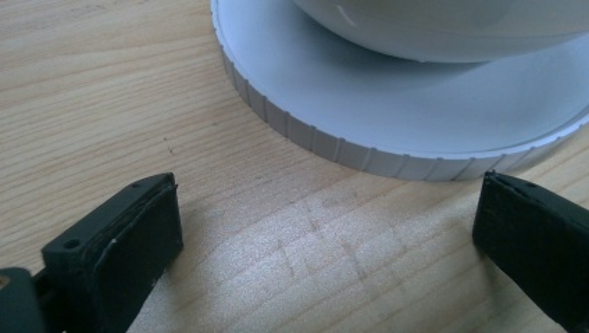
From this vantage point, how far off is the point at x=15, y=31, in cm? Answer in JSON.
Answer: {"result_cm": 15.2}
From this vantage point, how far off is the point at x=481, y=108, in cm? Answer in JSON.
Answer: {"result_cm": 10.8}
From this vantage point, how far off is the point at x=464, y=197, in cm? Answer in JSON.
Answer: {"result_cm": 11.0}
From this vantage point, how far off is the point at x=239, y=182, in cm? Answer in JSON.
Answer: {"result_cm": 11.3}
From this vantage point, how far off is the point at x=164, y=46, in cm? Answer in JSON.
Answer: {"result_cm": 14.7}
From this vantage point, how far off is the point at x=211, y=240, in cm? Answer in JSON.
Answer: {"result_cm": 10.3}
